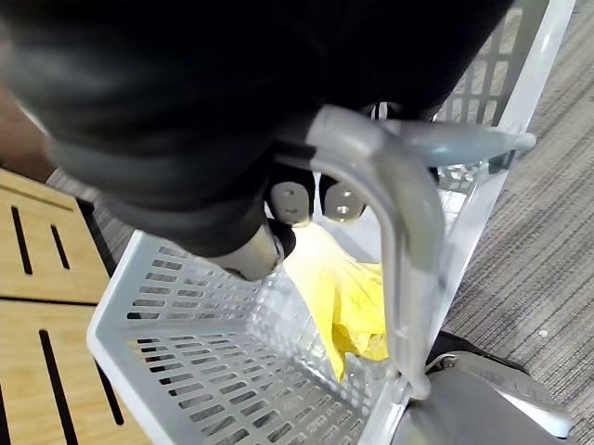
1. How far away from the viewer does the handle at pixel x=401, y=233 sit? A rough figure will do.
~69 mm.
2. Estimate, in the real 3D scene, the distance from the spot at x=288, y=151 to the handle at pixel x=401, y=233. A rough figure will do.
~34 mm.
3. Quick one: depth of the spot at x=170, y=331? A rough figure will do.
~300 mm.
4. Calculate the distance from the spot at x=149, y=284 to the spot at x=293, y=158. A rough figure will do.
~262 mm.
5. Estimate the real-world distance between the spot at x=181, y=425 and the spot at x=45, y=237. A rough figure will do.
~926 mm.
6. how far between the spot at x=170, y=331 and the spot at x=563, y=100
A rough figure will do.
~807 mm.
